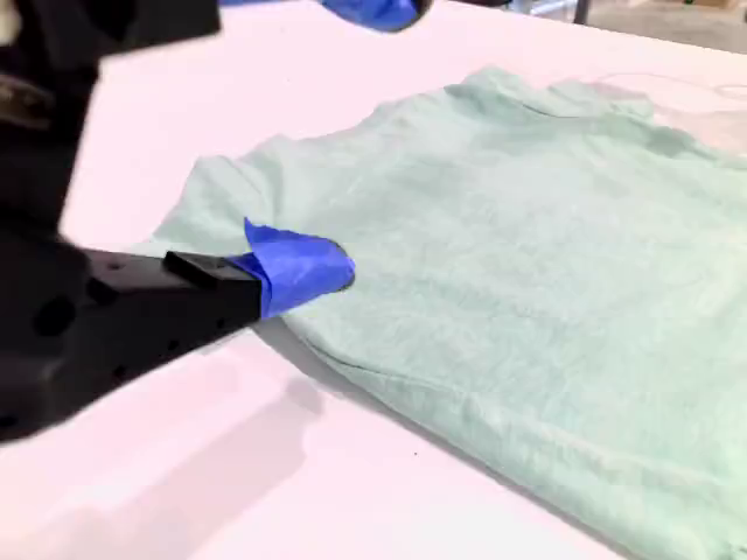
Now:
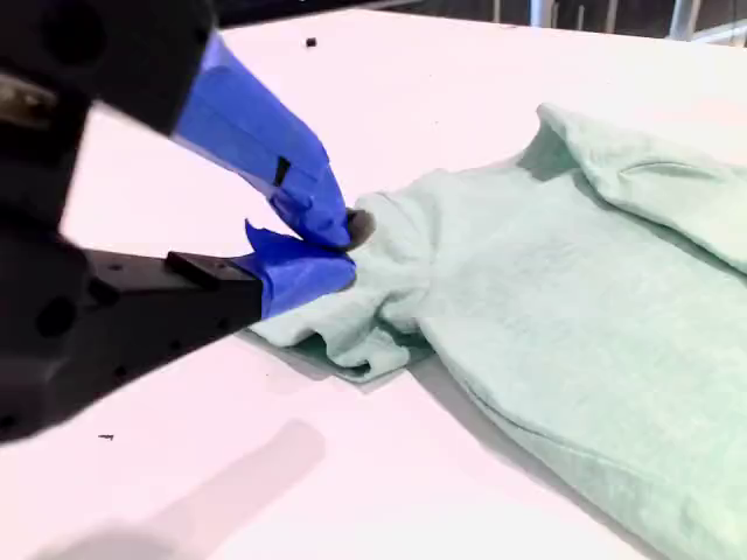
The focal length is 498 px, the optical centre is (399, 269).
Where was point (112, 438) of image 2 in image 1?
out of view
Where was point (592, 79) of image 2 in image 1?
[425, 53]
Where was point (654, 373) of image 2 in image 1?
[456, 311]
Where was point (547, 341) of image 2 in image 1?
[375, 292]
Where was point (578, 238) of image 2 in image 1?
[405, 202]
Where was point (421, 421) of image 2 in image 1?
[262, 371]
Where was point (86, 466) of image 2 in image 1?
out of view
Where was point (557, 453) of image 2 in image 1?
[376, 380]
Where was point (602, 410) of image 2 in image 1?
[415, 343]
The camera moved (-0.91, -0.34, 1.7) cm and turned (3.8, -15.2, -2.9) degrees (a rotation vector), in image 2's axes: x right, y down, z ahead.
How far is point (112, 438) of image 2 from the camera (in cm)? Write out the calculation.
In image 1: out of view, so can't triangulate
Depth by eye ≈ 15.3 cm
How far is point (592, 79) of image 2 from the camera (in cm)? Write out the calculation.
In image 1: (425, 53)
Lens distortion: too large to triangulate
Depth by eye ≈ 45.3 cm
